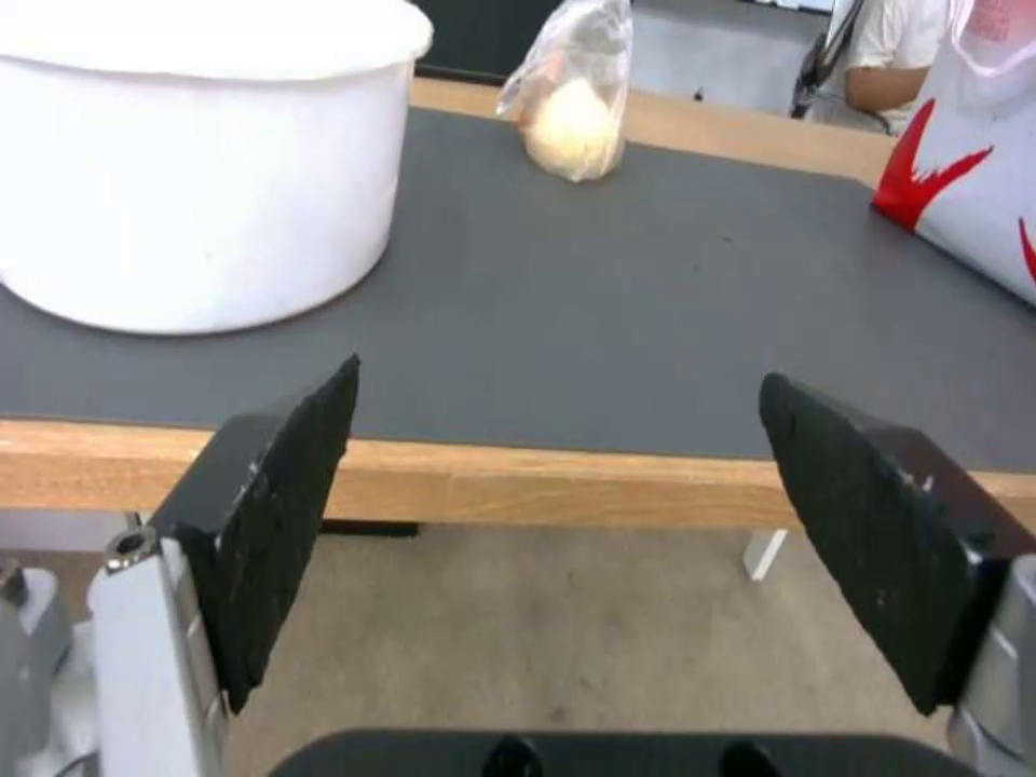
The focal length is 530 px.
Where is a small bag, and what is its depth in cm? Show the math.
Position in the image: (570, 84)
Endpoints: (506, 82), (625, 93)
Size in the image = sqrt((625 - 506)^2 + (93 - 82)^2) = 120 px
Actual size ≈ 10.0 cm
Distance from the camera = focal length * actual size / size in the image = 530 * 10.0 / 120 = 44.2 cm
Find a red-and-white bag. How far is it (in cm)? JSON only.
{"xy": [958, 181], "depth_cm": 43.8}
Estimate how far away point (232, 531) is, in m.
0.078
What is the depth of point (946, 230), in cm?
45.6
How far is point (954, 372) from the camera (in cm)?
32.4
